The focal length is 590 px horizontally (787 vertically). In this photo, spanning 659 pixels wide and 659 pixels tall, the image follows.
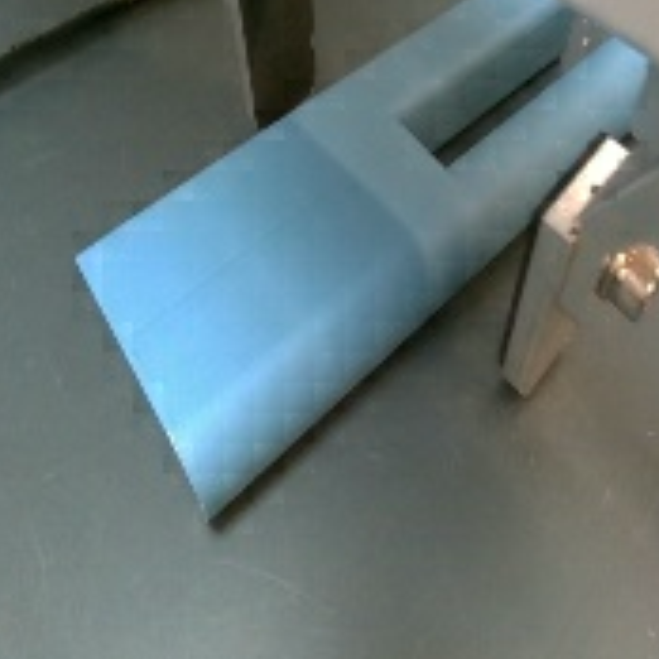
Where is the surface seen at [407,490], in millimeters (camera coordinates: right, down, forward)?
(16, 25, 121)

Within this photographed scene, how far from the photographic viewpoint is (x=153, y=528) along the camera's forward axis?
0.120 metres

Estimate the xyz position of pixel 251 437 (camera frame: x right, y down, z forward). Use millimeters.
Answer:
(-14, 15, 111)

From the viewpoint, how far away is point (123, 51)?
0.632 ft

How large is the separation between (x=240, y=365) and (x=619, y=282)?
0.071m

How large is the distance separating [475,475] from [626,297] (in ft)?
0.132

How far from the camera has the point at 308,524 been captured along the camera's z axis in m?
0.119

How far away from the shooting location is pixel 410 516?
0.389 ft

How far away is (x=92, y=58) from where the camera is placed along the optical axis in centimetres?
19.1

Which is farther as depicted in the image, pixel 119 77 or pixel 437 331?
pixel 119 77

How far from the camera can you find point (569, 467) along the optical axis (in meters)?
0.122

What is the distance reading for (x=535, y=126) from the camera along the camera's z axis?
0.465 ft

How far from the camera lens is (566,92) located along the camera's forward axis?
0.148m

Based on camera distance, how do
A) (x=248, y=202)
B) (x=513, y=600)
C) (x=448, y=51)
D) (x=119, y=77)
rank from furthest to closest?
1. (x=119, y=77)
2. (x=448, y=51)
3. (x=248, y=202)
4. (x=513, y=600)

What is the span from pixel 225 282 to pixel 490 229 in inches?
2.35

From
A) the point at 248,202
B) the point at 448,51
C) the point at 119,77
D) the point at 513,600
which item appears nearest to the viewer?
the point at 513,600

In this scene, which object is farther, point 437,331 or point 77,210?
point 77,210

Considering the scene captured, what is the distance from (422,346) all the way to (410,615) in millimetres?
47

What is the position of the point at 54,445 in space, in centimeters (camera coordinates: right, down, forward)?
(-5.9, 1.9, 12.9)

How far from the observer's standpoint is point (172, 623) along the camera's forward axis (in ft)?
0.366

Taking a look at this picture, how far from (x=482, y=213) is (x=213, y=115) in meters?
0.088

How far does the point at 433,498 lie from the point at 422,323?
0.030 meters
